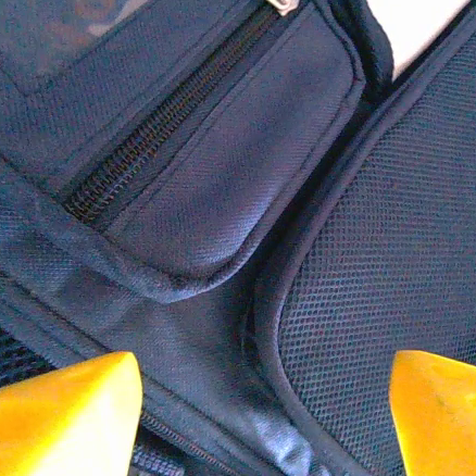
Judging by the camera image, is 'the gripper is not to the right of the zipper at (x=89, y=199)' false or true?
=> false
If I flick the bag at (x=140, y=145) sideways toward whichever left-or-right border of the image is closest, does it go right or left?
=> left
